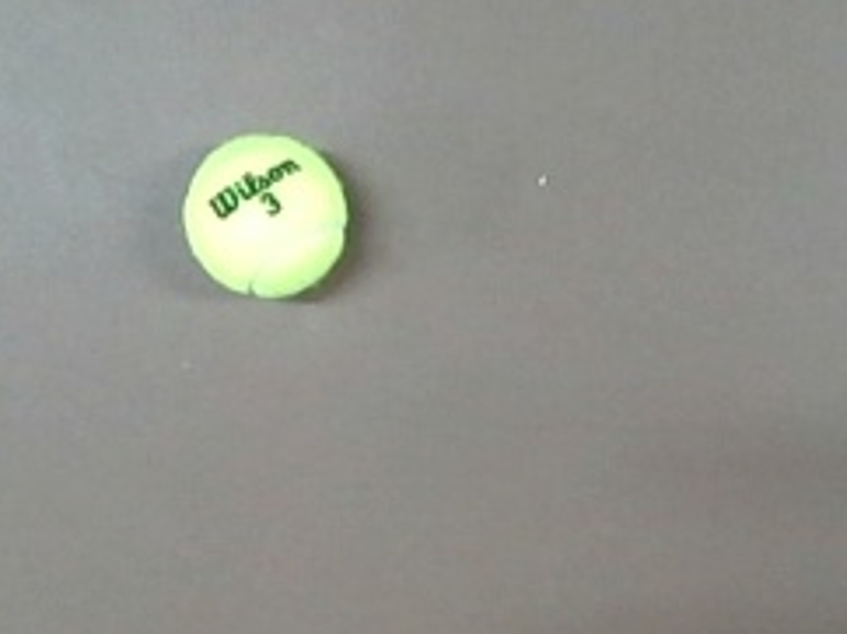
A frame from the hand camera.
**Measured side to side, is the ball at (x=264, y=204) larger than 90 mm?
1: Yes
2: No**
2

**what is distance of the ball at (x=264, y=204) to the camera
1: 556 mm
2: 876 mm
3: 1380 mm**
1

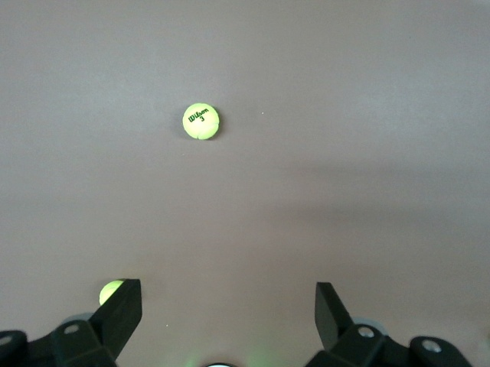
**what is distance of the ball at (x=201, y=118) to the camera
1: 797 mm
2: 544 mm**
2

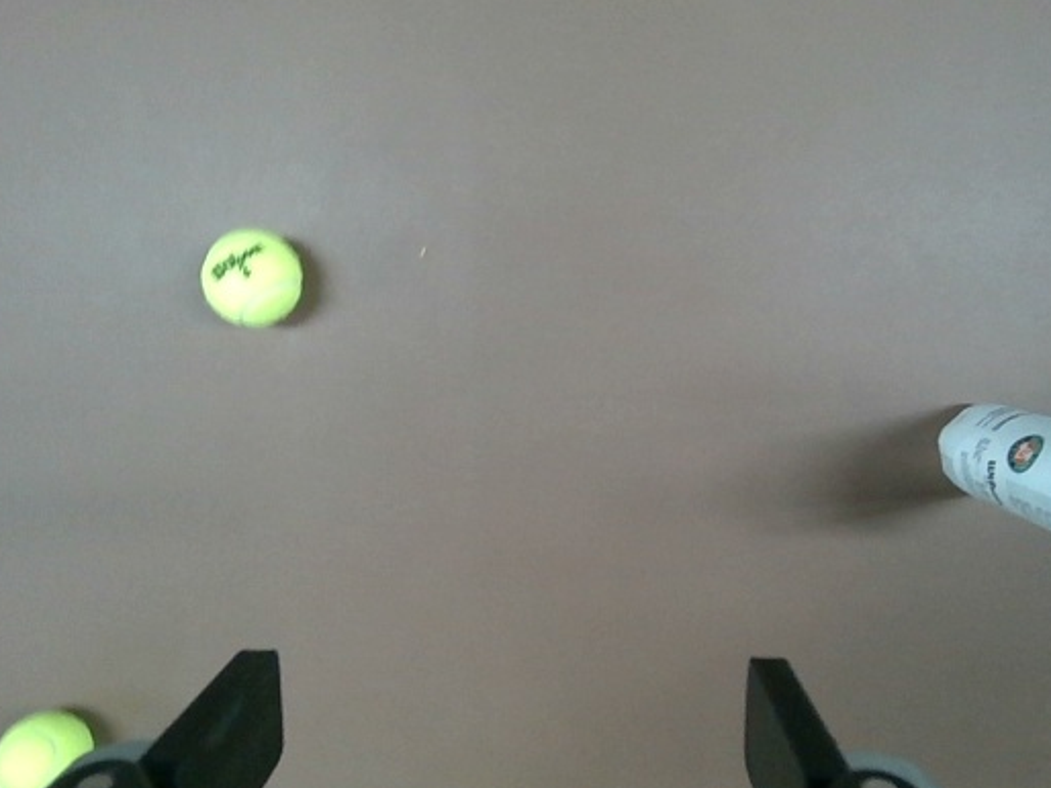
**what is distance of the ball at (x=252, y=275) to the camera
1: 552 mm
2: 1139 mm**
1

